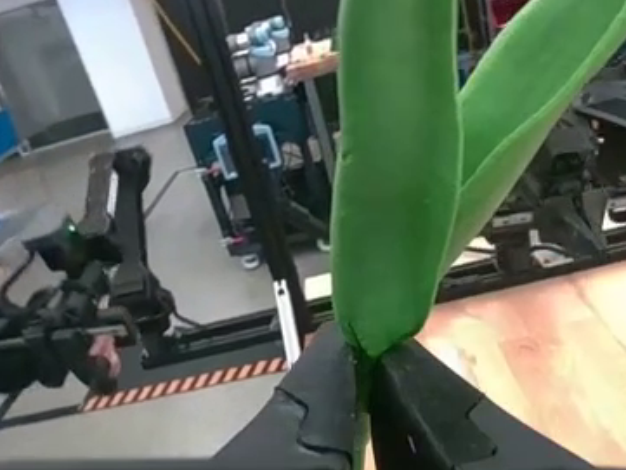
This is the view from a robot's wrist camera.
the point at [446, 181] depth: 0.09 metres
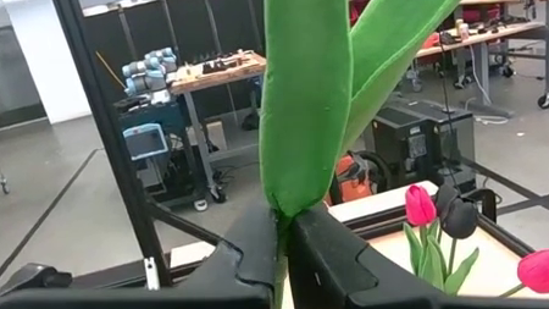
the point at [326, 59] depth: 0.09 metres
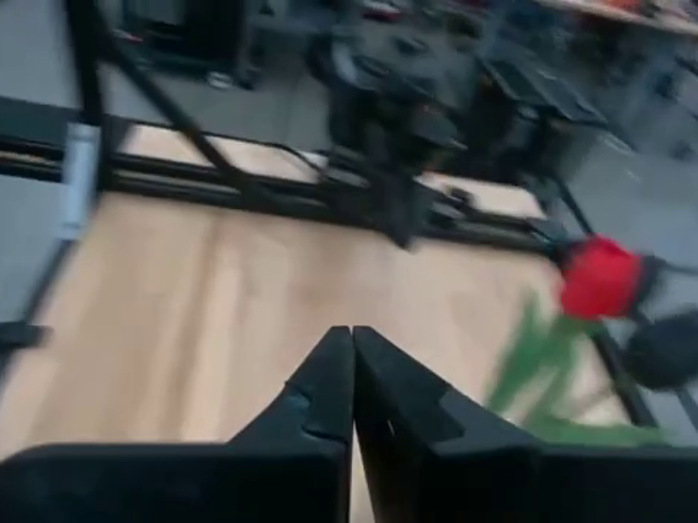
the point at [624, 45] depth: 3.78 metres
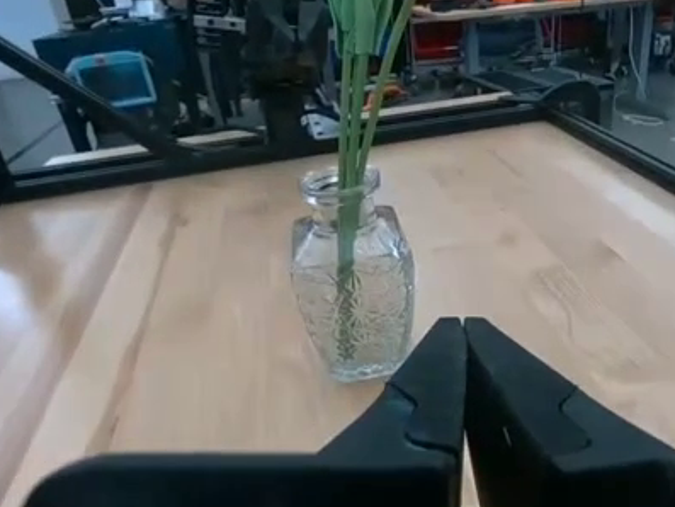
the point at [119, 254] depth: 0.56 metres
